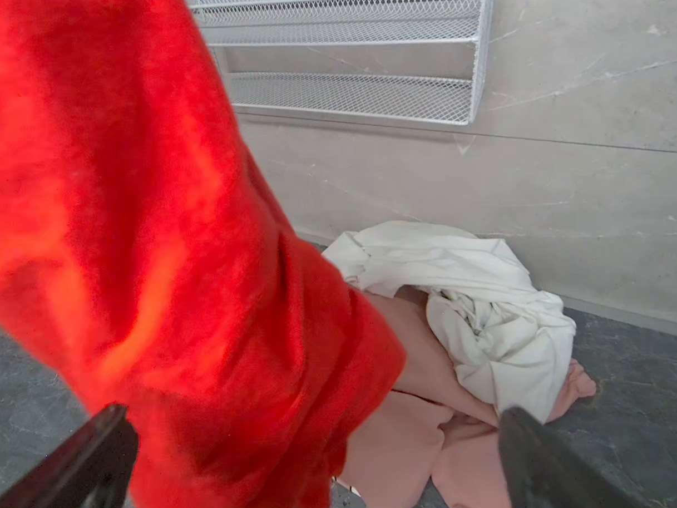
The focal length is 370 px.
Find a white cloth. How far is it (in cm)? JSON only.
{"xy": [503, 329], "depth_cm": 43.4}
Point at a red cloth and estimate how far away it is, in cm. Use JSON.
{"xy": [10, 63], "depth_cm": 8.4}
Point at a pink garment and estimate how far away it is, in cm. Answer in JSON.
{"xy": [429, 434], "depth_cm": 38.7}
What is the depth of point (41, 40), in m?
0.084
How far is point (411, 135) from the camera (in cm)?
56.5
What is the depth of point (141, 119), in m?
0.100
